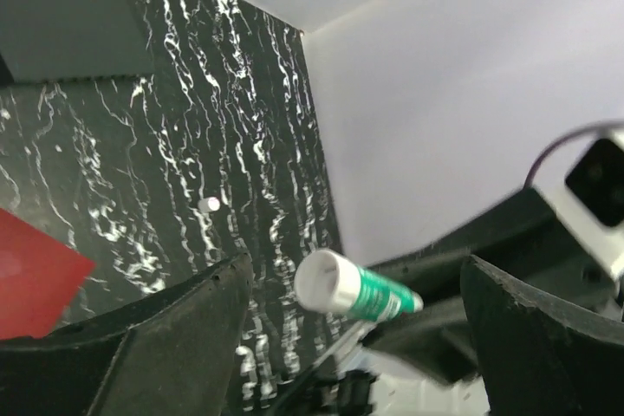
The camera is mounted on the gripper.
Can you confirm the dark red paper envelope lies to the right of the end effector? no
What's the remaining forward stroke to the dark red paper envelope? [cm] 10.2 cm.
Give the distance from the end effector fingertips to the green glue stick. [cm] I estimate 3.1 cm.
